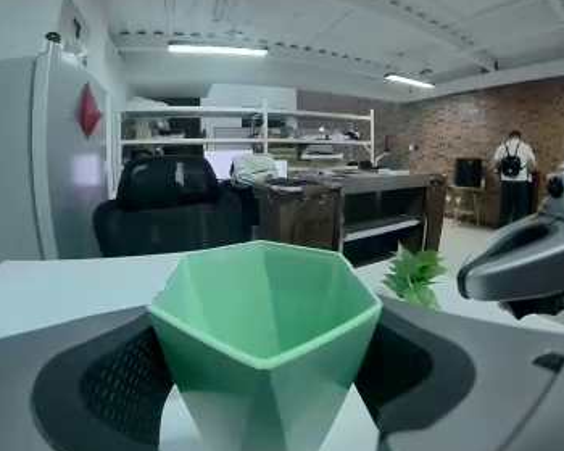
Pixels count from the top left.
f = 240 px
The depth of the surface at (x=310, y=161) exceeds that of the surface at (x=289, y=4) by 5.2 ft.
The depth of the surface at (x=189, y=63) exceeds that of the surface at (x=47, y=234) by 8.3 ft.
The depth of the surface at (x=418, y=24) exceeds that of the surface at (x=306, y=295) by 6.5 ft.
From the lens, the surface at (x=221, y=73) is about 10.6 ft away.
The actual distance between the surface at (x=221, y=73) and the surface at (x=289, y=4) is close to 5.4 ft.
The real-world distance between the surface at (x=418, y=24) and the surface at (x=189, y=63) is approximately 10.4 ft.
